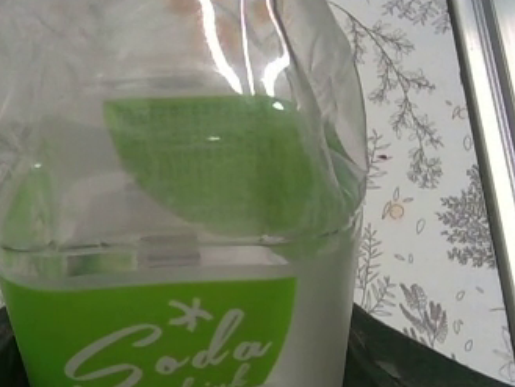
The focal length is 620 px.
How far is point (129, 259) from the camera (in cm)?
7.6
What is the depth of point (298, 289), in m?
0.079
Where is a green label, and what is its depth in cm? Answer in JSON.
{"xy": [130, 362], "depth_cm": 8.3}
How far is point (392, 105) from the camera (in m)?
0.340
